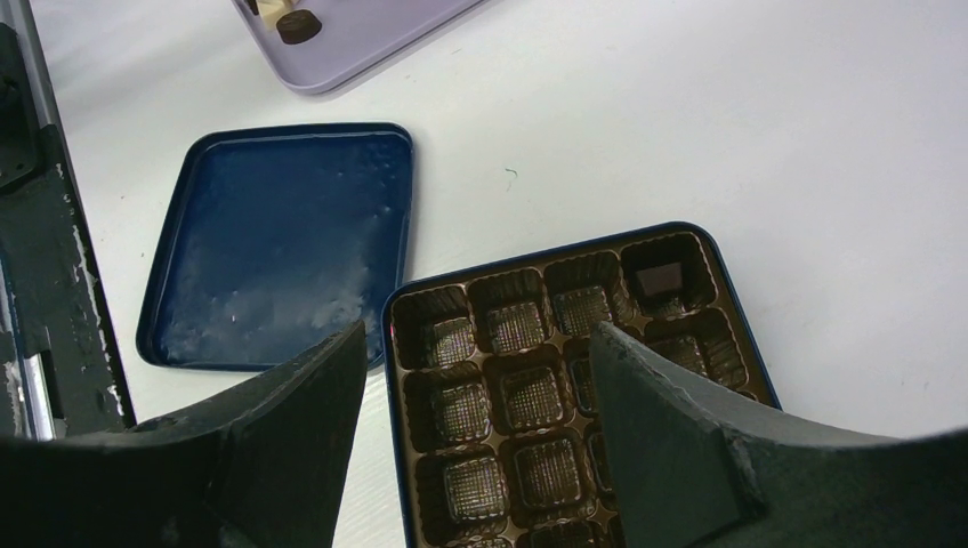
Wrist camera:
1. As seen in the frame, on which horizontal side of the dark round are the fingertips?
right
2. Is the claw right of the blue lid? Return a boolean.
True
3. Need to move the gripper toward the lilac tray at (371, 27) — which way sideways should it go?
left
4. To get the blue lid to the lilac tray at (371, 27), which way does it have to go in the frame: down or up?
up
